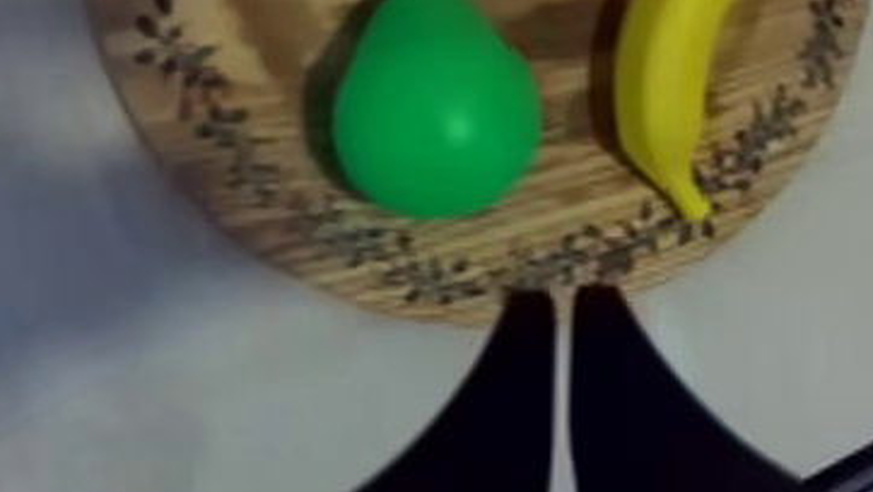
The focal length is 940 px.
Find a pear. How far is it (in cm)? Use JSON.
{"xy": [435, 112], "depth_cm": 30.0}
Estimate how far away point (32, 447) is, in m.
0.31
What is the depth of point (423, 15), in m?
0.31
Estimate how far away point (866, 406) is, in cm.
43.4
